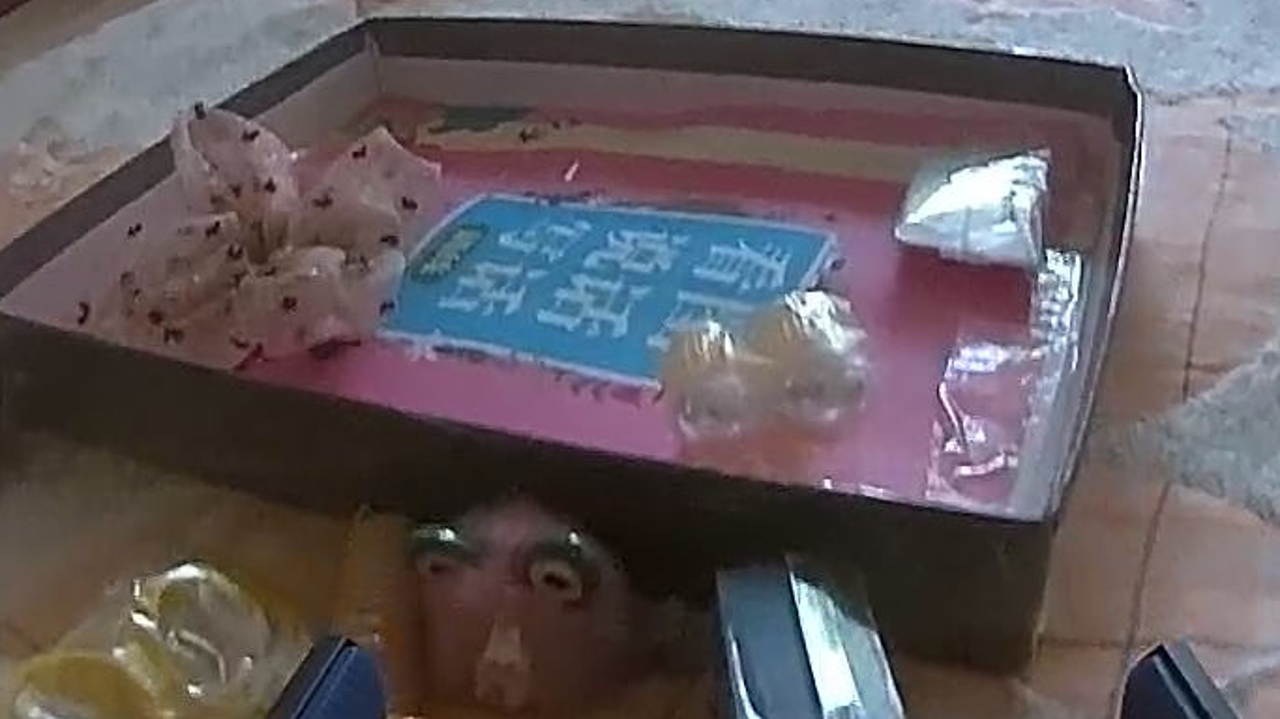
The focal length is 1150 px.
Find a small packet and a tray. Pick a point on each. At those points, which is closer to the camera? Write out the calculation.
Small packet: pixel (975, 210), depth ≈ 31.8 cm
Tray: pixel (767, 126), depth ≈ 40.0 cm
Depths: 31.8 < 40.0
Closer to the camera: small packet
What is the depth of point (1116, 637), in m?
0.210
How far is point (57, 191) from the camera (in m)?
0.424
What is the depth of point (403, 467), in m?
0.226
